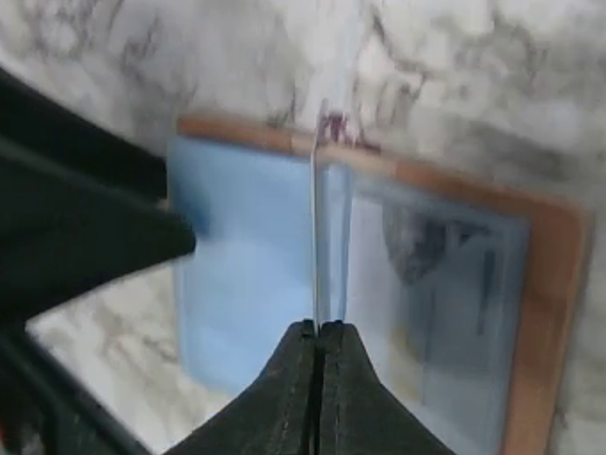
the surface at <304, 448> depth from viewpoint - 8.2 cm
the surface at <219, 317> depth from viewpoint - 26.9 cm
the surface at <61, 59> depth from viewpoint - 33.6 cm
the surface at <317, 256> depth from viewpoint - 22.7 cm
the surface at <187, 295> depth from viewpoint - 27.9 cm
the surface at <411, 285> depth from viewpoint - 19.9 cm
